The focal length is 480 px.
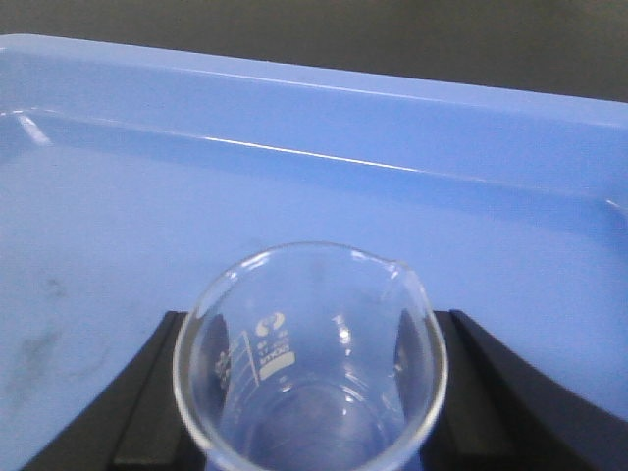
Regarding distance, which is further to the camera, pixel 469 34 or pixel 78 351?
pixel 469 34

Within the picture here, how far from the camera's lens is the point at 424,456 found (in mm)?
88

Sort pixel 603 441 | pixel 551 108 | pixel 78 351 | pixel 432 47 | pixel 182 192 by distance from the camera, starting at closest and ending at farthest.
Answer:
pixel 603 441 < pixel 78 351 < pixel 551 108 < pixel 182 192 < pixel 432 47

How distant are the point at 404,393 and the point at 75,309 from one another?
117 mm

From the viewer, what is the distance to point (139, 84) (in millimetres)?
215

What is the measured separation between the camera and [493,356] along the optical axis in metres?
0.092

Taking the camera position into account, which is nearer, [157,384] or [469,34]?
[157,384]

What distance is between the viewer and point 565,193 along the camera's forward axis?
0.623 ft

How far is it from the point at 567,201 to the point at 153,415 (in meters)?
0.171

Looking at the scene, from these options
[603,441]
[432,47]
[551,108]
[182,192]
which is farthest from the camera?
[432,47]

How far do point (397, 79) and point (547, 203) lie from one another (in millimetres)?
76

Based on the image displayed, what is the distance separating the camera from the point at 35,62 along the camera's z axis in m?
0.218

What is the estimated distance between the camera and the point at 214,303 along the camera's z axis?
10.5cm

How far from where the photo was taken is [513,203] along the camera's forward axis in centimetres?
19.2

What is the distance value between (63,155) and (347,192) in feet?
0.410

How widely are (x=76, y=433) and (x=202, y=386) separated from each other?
2.3 cm

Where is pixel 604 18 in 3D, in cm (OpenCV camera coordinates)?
(17.7, -12.2, 29.6)

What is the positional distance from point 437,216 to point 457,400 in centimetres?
11.0

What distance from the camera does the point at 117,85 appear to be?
0.217 meters

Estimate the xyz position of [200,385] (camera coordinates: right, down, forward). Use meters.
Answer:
(-0.021, 0.031, 0.091)

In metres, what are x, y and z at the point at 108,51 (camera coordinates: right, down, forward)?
(-0.090, -0.074, 0.216)

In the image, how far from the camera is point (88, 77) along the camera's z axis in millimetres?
218

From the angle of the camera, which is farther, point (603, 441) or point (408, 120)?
point (408, 120)
